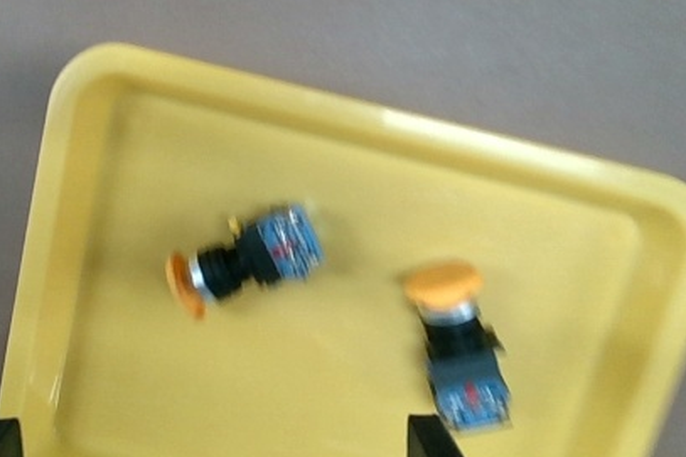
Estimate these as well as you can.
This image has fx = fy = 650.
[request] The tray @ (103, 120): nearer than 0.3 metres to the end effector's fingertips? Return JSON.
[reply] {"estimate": true}
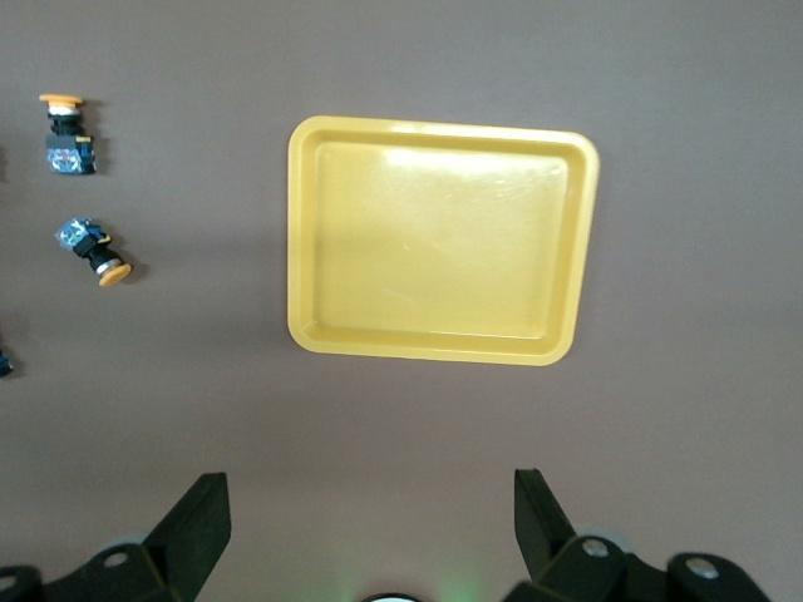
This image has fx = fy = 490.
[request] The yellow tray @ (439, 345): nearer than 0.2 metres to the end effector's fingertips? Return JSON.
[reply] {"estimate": false}
